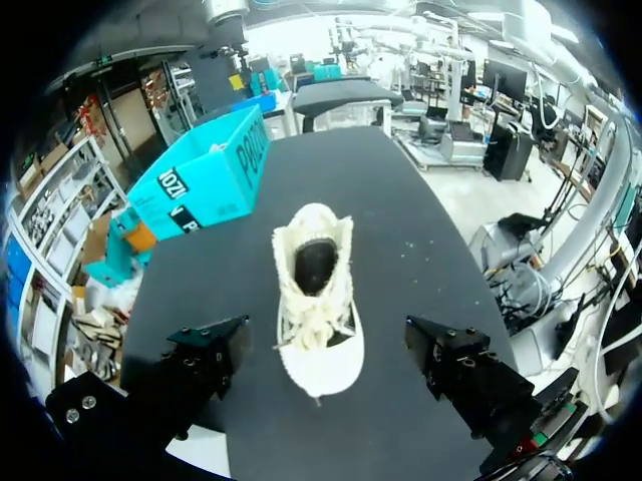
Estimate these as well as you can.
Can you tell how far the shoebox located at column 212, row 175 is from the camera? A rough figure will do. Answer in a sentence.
That's 332 mm.
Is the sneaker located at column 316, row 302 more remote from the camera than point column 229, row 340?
Yes
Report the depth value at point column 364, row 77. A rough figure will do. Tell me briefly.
Maybe 2115 mm.
